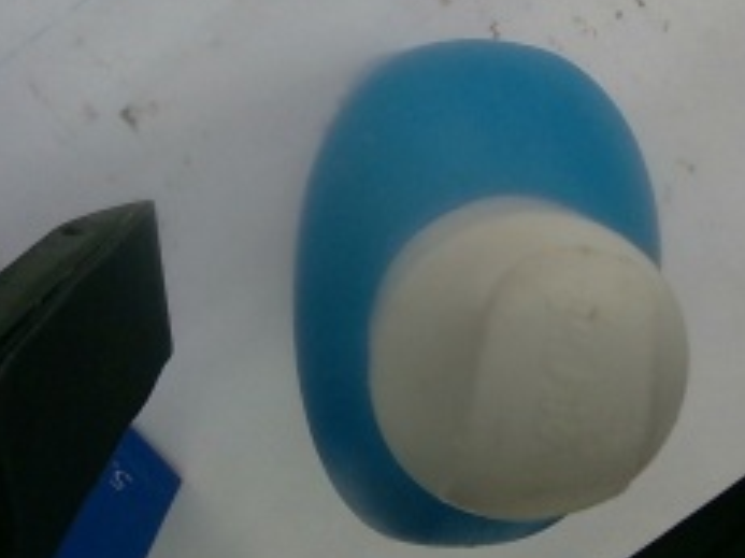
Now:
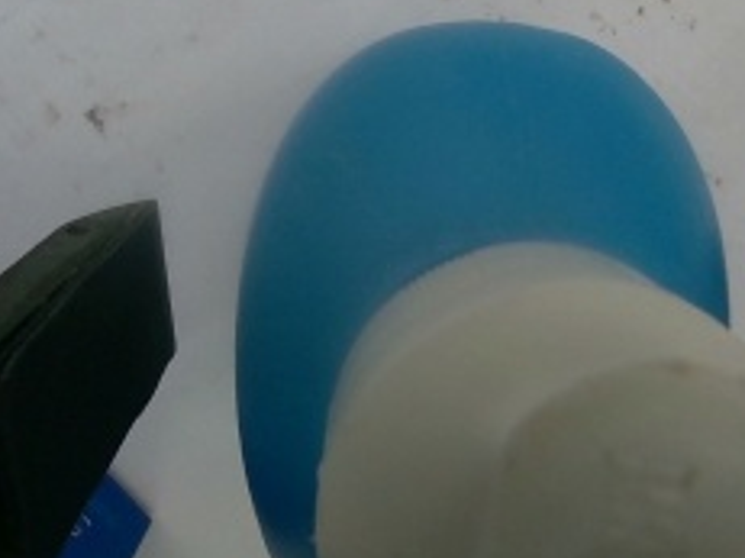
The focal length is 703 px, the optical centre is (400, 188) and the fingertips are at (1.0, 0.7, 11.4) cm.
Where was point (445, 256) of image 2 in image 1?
[451, 206]
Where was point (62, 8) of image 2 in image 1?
[99, 18]
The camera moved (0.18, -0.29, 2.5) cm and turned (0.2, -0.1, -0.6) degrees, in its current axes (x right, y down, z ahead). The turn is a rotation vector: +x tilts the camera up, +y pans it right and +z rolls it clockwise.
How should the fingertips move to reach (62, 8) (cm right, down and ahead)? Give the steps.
In image 1: (99, 18)
Lens distortion: small
With the camera's turn undone = (99, 18) rotated by (-0.2, 0.1, 0.6) degrees = (102, 18)
Shift in x = 102 - 62 = 40 px
Pixels from centre = 102 - 400 = -298 px
Depth = (focal length · move right - pixels from centre · move ahead) / shift = (703 · 0.18 - (-298) · 2.5) / 40 = (126.54 - (-745)) / 40 = 871.54 / 40 = 21.8 cm
Right of the camera = (x - centre x) · depth / focal length = (62 - 400) · 21.8 / 703 = -10.5 cm
Down from the camera = (y - centre y) · depth / focal length = (8 - 188) · 21.8 / 703 = -5.6 cm
From the fingertips = (right, down, depth) - fingertips = (-10.5, -5.6, 21.8) - (1.0, 0.7, 11.4) = (-11.5, -6.3, 10.4) cm
Would the fingertips close on that exact spot? no
